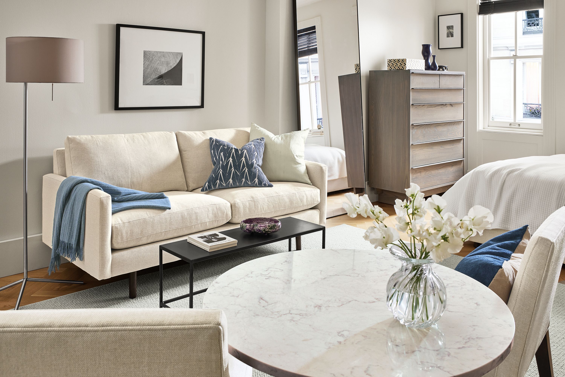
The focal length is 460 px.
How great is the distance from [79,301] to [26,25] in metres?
1.86

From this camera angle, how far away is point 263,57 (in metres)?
4.49

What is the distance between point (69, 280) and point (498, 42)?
5125 mm

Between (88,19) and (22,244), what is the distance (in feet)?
5.46

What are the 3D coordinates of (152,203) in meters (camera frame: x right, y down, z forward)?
(-0.79, 0.09, 2.82)

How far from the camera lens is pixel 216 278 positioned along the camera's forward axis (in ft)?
9.91

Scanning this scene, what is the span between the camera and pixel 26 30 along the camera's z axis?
3.10 m

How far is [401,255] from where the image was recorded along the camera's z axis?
1216mm

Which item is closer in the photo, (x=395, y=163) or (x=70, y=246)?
(x=70, y=246)

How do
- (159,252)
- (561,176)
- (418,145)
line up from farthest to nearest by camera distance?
(418,145) → (561,176) → (159,252)

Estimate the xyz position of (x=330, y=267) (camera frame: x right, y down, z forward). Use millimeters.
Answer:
(178, 293, 1729)

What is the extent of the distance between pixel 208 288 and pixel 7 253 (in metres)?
2.30

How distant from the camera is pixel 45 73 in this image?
8.57 feet

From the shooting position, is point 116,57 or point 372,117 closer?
point 116,57

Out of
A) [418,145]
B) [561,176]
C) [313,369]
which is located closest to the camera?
[313,369]

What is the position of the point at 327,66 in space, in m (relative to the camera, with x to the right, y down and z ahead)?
(0.44, -1.21, 4.56)

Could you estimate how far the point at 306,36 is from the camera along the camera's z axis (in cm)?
452

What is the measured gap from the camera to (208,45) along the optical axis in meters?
4.04

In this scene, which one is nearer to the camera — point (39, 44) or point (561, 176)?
point (39, 44)

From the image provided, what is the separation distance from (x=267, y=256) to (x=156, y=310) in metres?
1.15

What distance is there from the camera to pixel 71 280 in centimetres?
303

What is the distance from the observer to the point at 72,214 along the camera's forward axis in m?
2.70

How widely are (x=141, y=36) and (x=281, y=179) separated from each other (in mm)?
1558
